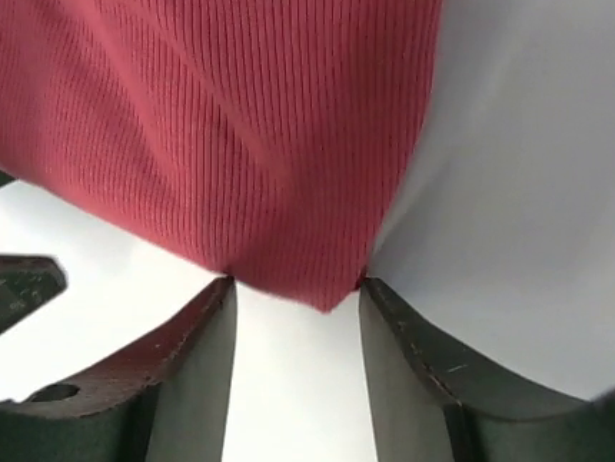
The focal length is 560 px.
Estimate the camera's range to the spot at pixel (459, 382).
It's 77 mm away.

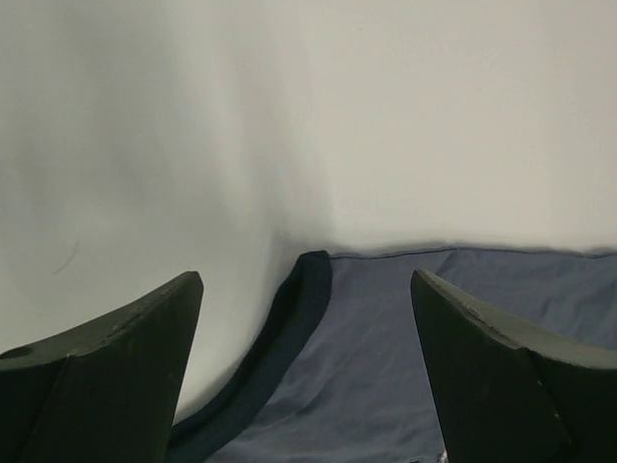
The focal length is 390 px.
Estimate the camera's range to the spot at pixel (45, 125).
It's 152 mm away.

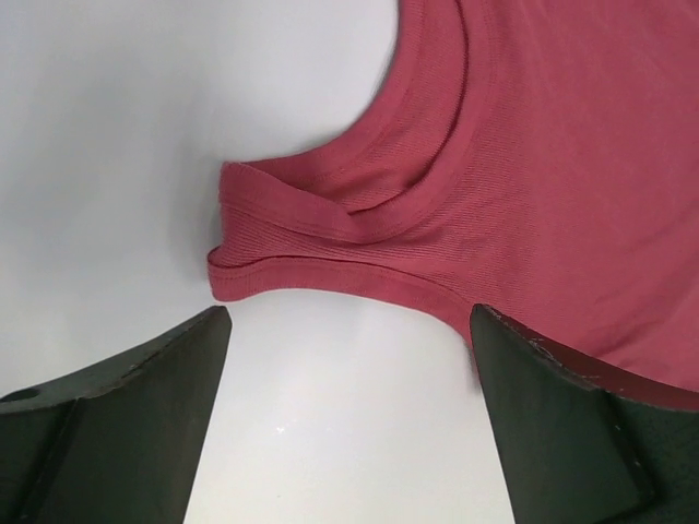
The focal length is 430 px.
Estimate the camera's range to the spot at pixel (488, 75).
It's 256 mm away.

